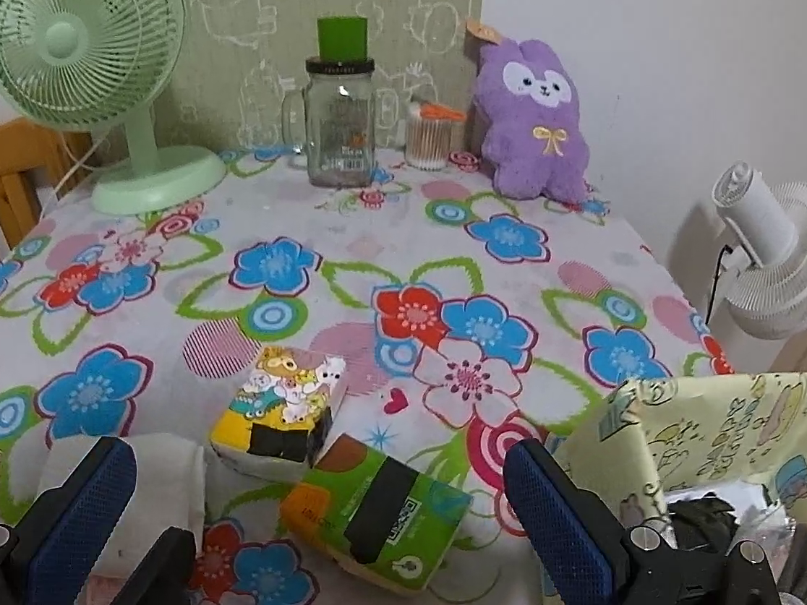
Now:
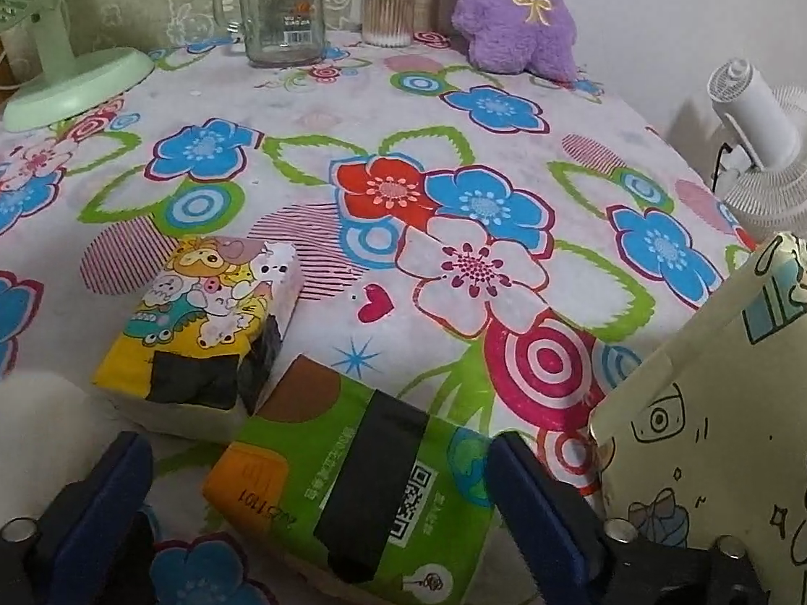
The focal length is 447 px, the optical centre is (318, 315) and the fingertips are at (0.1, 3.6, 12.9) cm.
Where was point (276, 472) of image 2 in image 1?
[324, 499]
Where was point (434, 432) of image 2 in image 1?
[422, 481]
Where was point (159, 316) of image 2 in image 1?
[254, 400]
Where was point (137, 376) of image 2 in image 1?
[240, 438]
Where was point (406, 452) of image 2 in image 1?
[403, 491]
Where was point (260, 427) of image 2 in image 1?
[317, 474]
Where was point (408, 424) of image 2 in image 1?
[406, 476]
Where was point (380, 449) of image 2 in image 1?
[388, 489]
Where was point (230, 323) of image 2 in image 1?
[302, 409]
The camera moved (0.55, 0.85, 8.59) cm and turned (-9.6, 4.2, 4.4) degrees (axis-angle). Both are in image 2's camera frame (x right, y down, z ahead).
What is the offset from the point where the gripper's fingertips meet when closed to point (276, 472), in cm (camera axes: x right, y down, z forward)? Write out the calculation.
In image 1: (324, 499)
Lens distortion: too large to triangulate
Depth ≈ 10.7 cm
Right of the camera ≈ -1.1 cm
Down from the camera ≈ 3.9 cm
Offset = (right, down, depth) - fingertips = (-1.1, 3.9, 10.7) - (0.1, 3.6, 12.9) = (-1.2, 0.3, -2.2) cm
Would the fingertips close on that exact spot? yes
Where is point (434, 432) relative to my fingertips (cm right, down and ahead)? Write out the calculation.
In image 1: (422, 481)
Lens distortion: too large to triangulate
Depth ≈ 11.3 cm
Right of the camera ≈ 3.1 cm
Down from the camera ≈ 3.1 cm
Offset = (right, down, depth) - fingertips = (3.1, 3.1, 11.3) - (0.1, 3.6, 12.9) = (3.0, -0.5, -1.6) cm
Would the fingertips close on that exact spot? maybe
